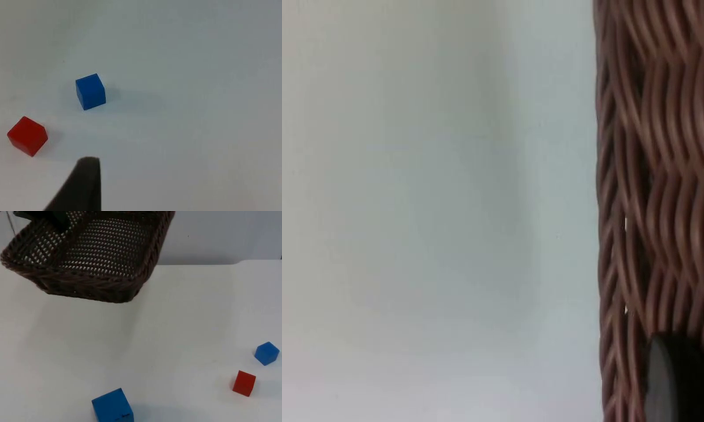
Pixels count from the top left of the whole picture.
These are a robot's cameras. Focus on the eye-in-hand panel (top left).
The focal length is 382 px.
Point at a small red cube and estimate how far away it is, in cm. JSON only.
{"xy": [28, 136], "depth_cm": 42.1}
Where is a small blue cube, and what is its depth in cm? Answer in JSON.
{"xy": [91, 91], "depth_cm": 45.5}
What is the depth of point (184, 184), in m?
0.407
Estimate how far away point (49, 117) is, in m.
0.468
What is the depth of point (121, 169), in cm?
42.1
